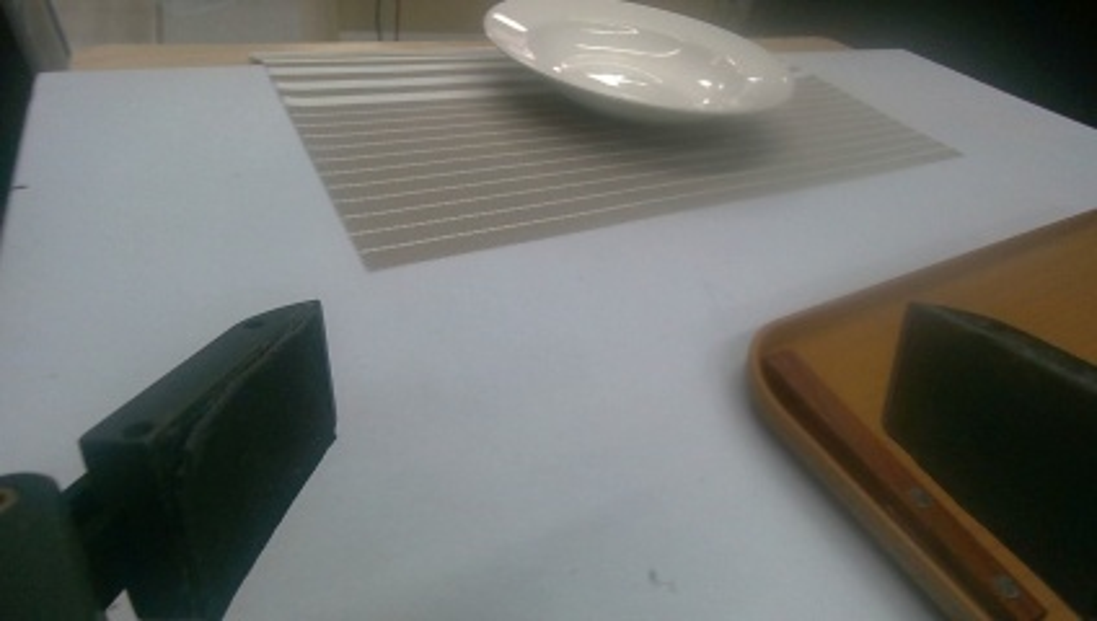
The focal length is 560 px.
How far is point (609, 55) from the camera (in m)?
0.427
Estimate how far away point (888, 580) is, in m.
0.157
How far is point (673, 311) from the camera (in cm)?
23.1
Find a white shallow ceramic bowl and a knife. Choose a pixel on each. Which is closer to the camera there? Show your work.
White shallow ceramic bowl: at (640, 60), depth ≈ 42.8 cm
Knife: at (906, 498), depth ≈ 16.3 cm
Depths: 16.3 < 42.8
Closer: knife
